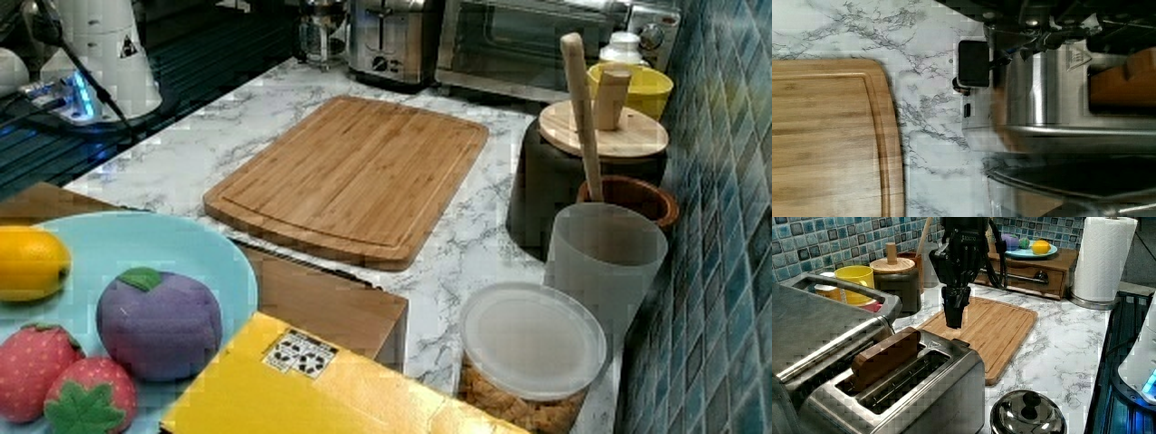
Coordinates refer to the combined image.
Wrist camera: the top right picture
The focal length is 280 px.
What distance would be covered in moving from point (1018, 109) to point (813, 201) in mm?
258

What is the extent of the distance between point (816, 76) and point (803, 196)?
0.138 meters

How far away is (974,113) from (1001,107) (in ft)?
0.226

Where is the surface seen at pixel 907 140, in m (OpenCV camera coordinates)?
(-0.079, 0.045, 0.361)

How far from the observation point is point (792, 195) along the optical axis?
31.2 cm

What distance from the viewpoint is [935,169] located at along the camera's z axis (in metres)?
0.365

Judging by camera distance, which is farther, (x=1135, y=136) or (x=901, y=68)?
(x=901, y=68)

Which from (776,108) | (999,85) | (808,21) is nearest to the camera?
(999,85)

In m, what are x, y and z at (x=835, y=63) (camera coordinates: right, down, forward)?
(-0.158, -0.051, 0.335)

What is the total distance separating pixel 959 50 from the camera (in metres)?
0.227

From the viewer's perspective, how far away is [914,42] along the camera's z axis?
1.228ft

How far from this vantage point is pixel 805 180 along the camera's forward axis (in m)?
0.316

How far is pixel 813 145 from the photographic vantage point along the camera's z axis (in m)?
0.322

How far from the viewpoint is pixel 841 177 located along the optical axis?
12.77 inches

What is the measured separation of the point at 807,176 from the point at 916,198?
0.419ft

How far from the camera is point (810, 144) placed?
0.321 metres

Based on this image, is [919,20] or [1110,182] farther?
[919,20]
